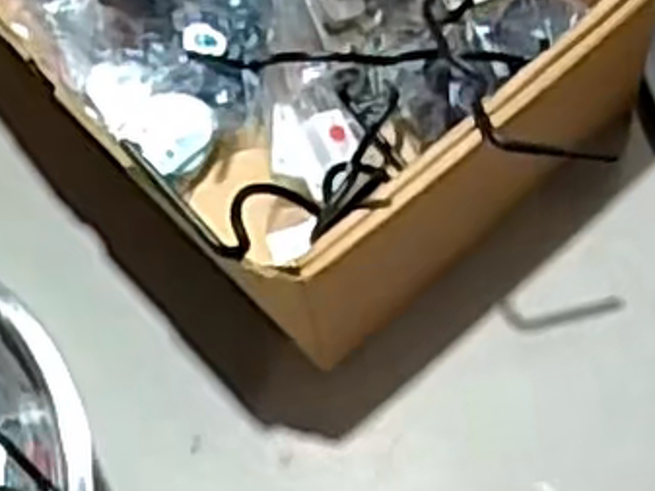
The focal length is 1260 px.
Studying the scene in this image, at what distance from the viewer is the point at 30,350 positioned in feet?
1.67

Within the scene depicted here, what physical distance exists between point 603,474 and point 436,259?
0.394 feet

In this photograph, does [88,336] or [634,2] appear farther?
[88,336]

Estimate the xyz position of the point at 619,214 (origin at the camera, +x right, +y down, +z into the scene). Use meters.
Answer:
(0.139, -0.015, 0.591)

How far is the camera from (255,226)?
594mm

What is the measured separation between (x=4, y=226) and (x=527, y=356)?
0.845 feet

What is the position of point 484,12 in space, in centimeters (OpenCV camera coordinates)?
(7.6, -11.2, 59.8)

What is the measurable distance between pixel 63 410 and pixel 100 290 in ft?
0.34

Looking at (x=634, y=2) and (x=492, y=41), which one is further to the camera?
(x=492, y=41)

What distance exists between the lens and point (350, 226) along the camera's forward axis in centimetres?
48.6

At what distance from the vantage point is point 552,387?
557 mm

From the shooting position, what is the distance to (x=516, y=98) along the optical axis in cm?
50.2

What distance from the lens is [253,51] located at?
0.61 meters

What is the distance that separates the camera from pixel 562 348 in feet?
1.85

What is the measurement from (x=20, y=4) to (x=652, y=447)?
377mm

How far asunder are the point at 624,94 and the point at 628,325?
106 mm

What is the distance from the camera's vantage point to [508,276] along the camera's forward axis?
57.9cm

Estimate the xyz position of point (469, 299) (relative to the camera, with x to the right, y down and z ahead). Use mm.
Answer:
(65, 25, 577)

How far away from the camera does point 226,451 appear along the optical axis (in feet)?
1.82

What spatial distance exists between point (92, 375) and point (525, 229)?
0.689 ft
